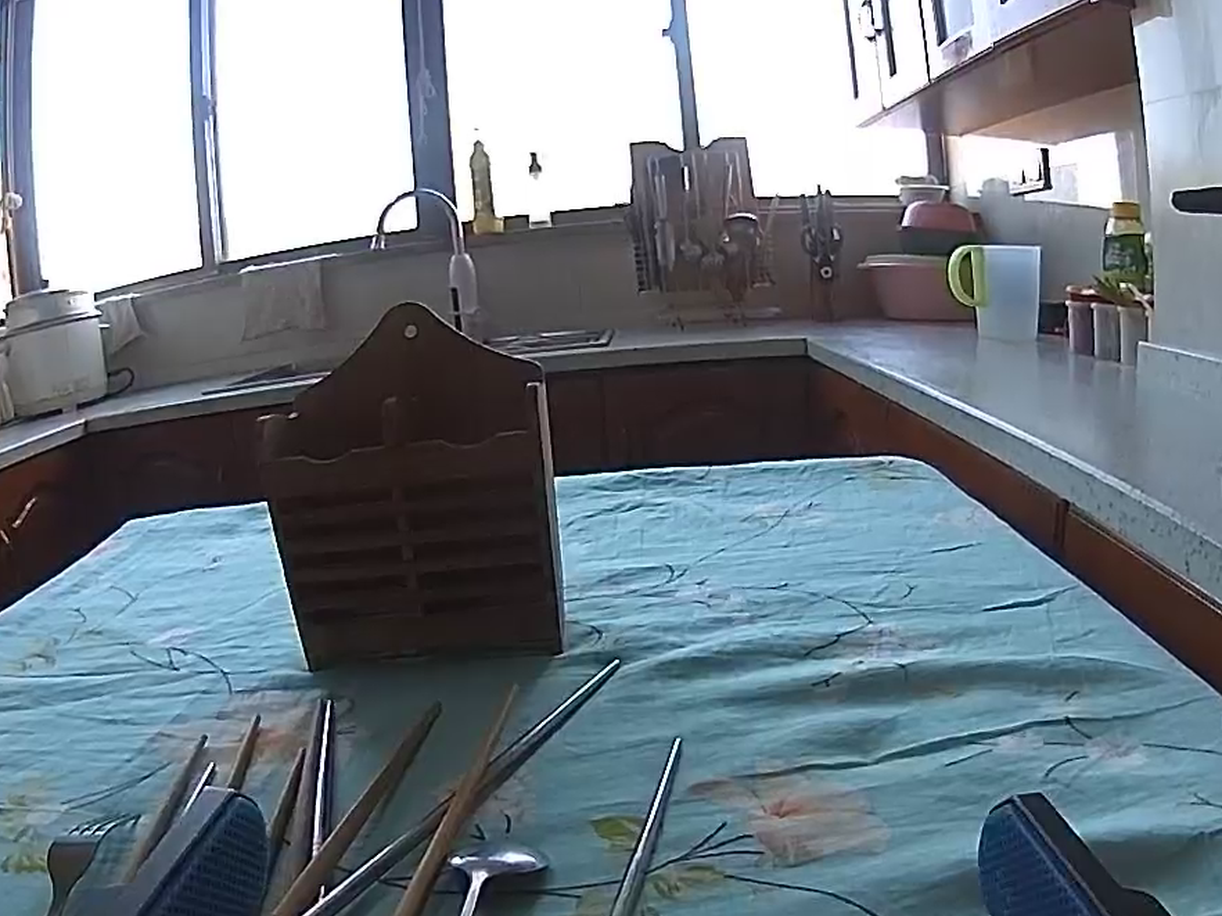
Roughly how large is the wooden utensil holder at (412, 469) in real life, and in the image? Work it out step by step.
True size ≈ 19.1 cm
Edges: (396, 306), (419, 653)
Size in the image = √((419 − 396)² + (653 − 306)²) = 348 px
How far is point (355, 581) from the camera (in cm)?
42.6
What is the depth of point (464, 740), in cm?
36.1
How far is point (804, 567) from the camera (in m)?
0.526
